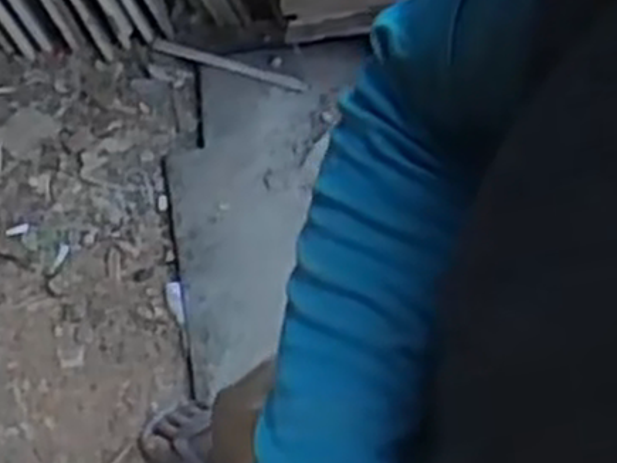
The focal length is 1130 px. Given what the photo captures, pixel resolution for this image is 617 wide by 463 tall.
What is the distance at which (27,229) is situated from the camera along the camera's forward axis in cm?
164.5

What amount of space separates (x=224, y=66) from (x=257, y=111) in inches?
3.90

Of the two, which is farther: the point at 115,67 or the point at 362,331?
the point at 115,67

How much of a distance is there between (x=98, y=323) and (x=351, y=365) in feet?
3.882

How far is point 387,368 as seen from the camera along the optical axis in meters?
0.446

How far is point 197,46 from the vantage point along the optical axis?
6.029ft

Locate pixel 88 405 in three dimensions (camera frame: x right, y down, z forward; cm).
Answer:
(-30.1, 23.8, 151.6)

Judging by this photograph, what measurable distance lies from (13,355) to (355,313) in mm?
1178

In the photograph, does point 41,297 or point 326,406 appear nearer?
point 326,406

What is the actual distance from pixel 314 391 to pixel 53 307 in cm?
120.2

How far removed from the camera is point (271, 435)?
44.5 cm

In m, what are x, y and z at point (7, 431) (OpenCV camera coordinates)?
(-0.407, 0.271, 1.488)

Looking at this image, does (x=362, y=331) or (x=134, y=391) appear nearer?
(x=362, y=331)

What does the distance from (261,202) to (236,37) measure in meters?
0.297

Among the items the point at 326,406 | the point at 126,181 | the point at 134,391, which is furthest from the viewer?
the point at 126,181

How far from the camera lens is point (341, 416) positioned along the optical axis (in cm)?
43.9

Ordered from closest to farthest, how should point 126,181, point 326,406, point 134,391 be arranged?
point 326,406 < point 134,391 < point 126,181

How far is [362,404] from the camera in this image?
44.2 centimetres

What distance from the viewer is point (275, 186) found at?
1688 millimetres

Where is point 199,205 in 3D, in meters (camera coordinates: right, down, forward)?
(-0.161, -0.039, 1.663)

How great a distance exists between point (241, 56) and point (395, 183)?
1364 mm

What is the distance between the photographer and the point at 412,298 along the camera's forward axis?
45.5 cm

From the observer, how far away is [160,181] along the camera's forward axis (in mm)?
1698
